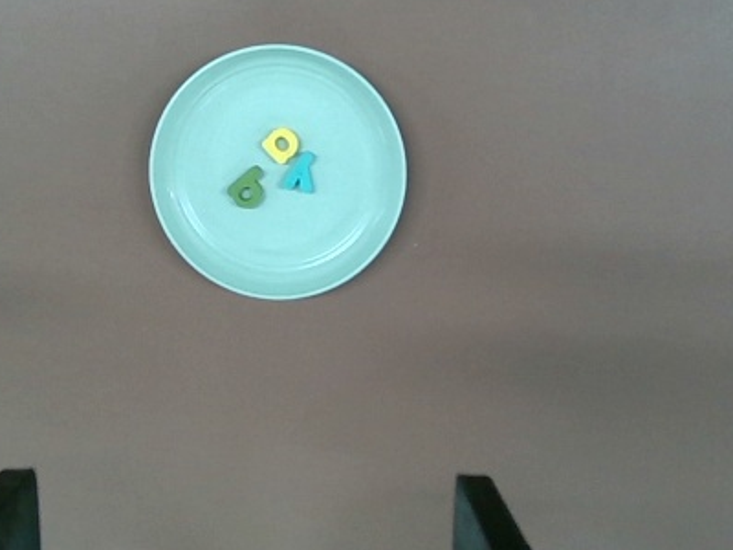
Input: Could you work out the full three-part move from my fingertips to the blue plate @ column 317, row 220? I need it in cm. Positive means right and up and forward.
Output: [+2.9, +2.1, +41.7]
